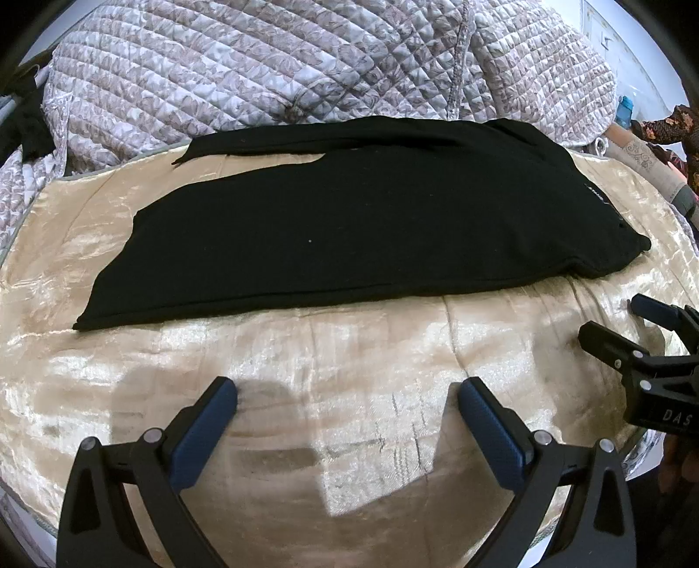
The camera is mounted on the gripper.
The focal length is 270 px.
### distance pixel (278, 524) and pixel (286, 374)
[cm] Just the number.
6.4

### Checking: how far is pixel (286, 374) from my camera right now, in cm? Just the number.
11.0

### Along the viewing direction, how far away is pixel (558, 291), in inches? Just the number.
5.4

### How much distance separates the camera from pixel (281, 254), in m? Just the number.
0.150

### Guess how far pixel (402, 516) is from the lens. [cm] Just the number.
7.3

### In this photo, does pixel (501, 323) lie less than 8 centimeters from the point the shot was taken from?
no

